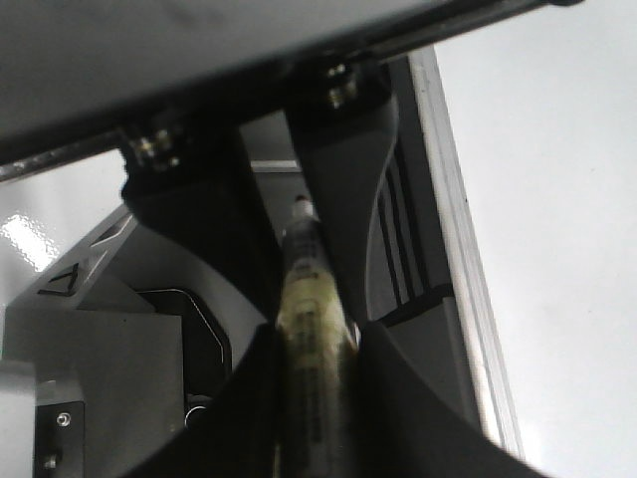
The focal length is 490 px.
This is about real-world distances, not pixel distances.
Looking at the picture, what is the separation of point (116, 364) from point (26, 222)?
11.35 inches

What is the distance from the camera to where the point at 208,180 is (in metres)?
0.10

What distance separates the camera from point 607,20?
306 mm

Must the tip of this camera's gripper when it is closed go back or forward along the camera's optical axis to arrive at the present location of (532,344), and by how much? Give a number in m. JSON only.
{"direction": "forward", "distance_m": 0.171}

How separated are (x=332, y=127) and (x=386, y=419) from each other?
0.06m

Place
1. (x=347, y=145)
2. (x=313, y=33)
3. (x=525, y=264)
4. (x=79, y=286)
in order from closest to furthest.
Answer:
1. (x=313, y=33)
2. (x=347, y=145)
3. (x=525, y=264)
4. (x=79, y=286)

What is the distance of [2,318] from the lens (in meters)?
0.44

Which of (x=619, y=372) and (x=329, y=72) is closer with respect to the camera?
(x=329, y=72)

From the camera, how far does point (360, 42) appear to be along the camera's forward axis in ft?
0.32

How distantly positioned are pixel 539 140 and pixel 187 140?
0.27 metres

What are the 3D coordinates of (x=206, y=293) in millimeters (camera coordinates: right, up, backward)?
(-271, -152, -1142)

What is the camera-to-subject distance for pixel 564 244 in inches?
11.48

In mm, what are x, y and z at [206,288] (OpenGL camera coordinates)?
(-272, -140, -1146)

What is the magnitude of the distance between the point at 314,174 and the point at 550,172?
0.24 m

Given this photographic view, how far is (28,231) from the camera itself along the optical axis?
1.450 feet

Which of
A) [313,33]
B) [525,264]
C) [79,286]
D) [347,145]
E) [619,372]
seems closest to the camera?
[313,33]

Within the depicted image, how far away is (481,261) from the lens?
1.023 ft

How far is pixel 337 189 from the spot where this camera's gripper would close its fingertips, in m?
0.04

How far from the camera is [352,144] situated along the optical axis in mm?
112

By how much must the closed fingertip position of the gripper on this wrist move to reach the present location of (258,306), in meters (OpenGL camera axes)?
(-0.018, 0.010, -0.018)

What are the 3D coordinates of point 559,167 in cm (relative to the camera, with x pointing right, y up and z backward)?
(14.6, 3.7, -30.3)

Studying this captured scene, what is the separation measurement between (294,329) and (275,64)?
0.173 ft

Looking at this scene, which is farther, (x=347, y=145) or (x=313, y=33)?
(x=347, y=145)

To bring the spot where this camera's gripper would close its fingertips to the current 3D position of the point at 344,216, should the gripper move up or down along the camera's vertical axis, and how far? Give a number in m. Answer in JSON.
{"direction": "up", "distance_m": 0.035}

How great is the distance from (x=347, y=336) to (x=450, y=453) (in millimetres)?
40

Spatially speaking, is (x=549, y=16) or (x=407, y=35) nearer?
(x=407, y=35)

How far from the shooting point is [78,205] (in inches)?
17.48
